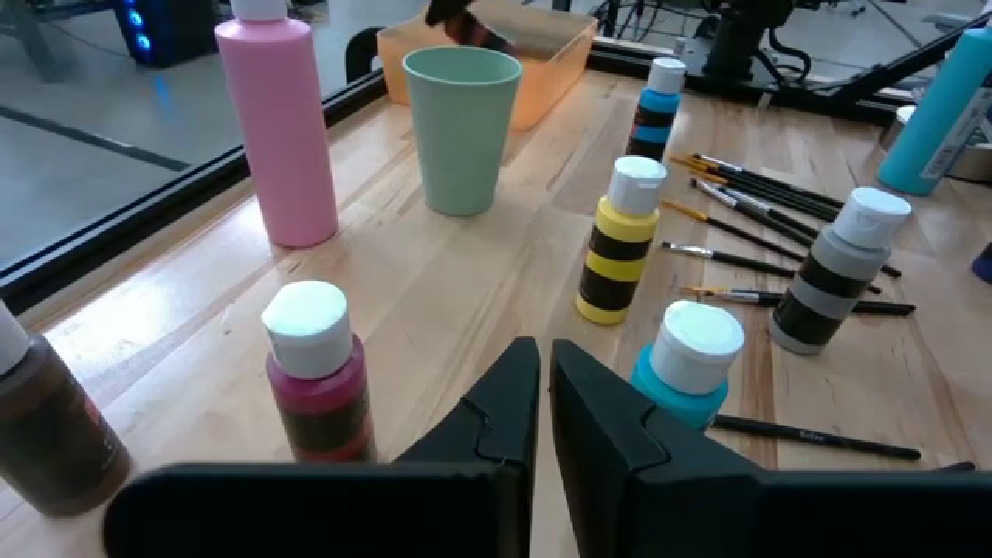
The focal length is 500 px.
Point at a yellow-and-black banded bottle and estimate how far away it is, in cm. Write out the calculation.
Pixel: (625, 223)
Opposite edges: (597, 323), (643, 157)
Span in pixels = sqrt((643 - 597)^2 + (323 - 157)^2) = 172 px
Actual span: about 10.1 cm
Depth = focal length * actual span / span in pixels = 500 * 10.1 / 172 = 29.4 cm
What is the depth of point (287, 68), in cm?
27.6
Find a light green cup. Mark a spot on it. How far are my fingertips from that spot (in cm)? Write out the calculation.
Where the fingertips would meet: pixel (546, 371), depth: about 11.0 cm
Light green cup: pixel (459, 134), depth: about 34.3 cm
Forward = object depth - fingertip depth = 34.3 - 11.0 = 23.3 cm
Right of the fingertips: about -3.8 cm
Down from the fingertips: about -12.2 cm
Straight-line distance = sqrt(forward^2 + right^2 + down^2) = sqrt(23.3^2 + (-3.8)^2 + (-12.2)^2) = 26.6 cm
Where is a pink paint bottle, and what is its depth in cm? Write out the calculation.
Pixel: (264, 39)
Opposite edges: (241, 129), (321, 111)
Span in pixels = sqrt((321 - 241)^2 + (129 - 111)^2) = 82 px
Actual span: about 4.7 cm
Depth = focal length * actual span / span in pixels = 500 * 4.7 / 82 = 28.7 cm
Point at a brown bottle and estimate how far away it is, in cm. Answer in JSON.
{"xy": [64, 456], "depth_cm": 18.9}
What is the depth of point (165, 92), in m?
2.768
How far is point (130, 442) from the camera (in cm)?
22.5
